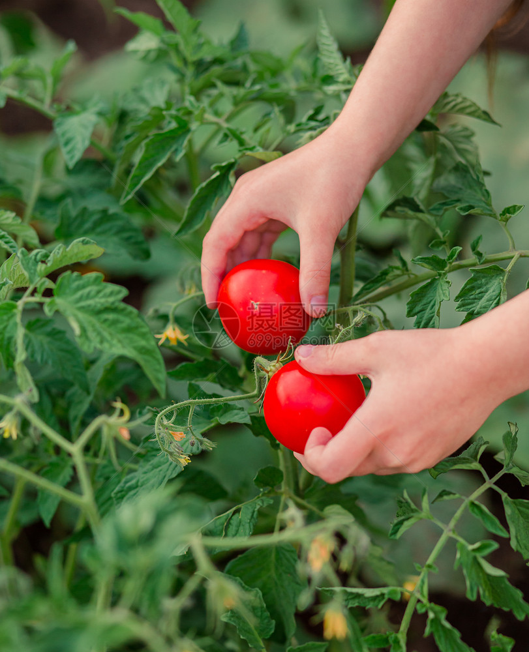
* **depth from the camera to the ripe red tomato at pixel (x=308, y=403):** 468 mm
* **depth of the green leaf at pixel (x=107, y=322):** 429 mm
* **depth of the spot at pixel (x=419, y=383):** 431 mm
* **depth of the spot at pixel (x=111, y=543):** 327 mm
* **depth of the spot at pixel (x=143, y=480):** 502 mm
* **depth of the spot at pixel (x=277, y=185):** 518 mm
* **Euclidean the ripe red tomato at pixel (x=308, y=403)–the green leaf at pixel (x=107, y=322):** 116 mm
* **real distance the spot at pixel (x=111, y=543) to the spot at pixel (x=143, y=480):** 175 mm
